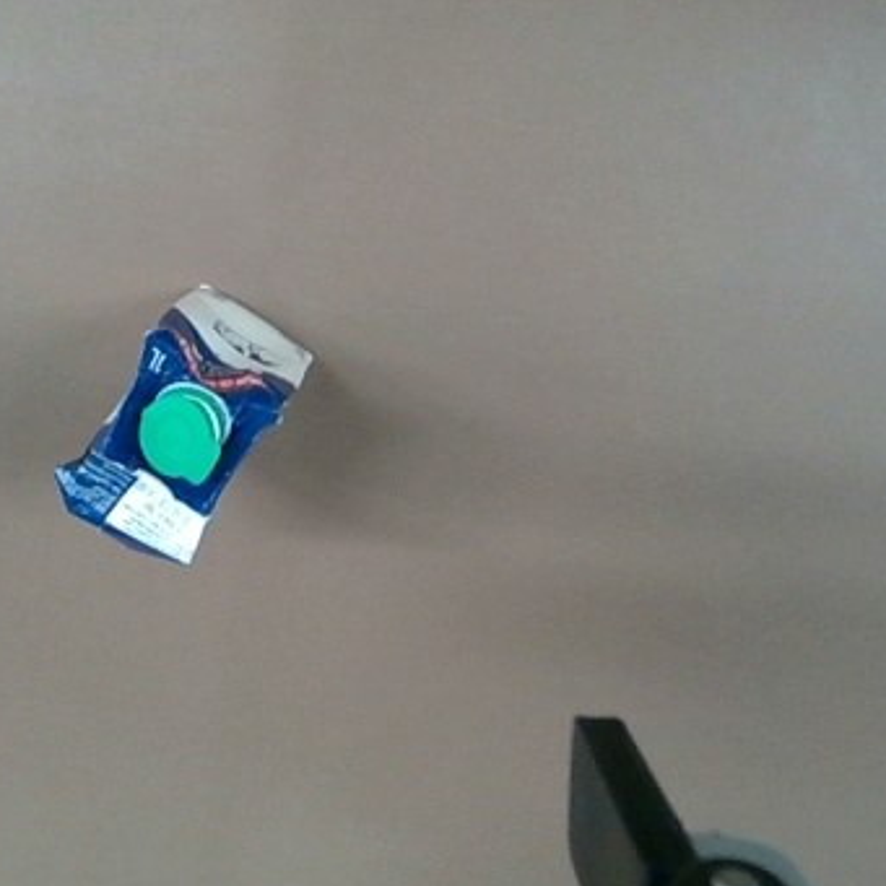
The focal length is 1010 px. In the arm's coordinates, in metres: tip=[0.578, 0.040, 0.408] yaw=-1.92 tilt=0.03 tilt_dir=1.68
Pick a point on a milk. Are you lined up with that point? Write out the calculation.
Milk: at (185, 432)
Where the gripper would land: (343, 389)
Error right in the picture ~ -0.054 m
Error up in the picture ~ 0.013 m (measured parallel to the ground, though from here the point appears below the landing spot)
Picture right, in the arm's axes = (cos(yaw), sin(yaw)) = (cos(-1.92), sin(-1.92)) = (-0.342, -0.940)
Picture up, in the arm's axes = (-sin(yaw), cos(yaw)) = (0.940, -0.342)
Move = error right * picture right + error up * picture up = -0.054 * (-0.342, -0.940) + 0.013 * (0.940, -0.342) = (0.031, 0.046) m
New position = tip + move = (0.578, 0.040) + (0.031, 0.046) = (0.609, 0.086) m
Length of the move = sqrt(0.031**2 + 0.046**2) = 0.055 m
Lined up (within 0.02 m)? 0.055 >= 0.02, so no
